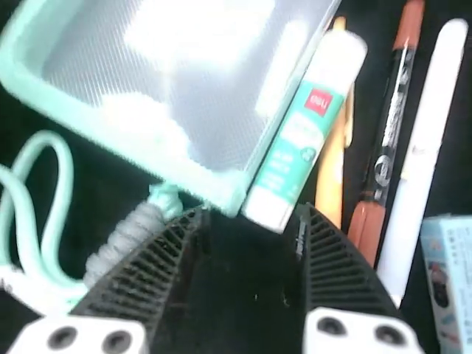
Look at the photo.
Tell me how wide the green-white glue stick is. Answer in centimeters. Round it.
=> 2
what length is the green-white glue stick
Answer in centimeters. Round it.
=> 9
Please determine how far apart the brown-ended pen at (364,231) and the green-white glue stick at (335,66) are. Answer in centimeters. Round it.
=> 7
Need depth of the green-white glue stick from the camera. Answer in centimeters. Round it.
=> 13
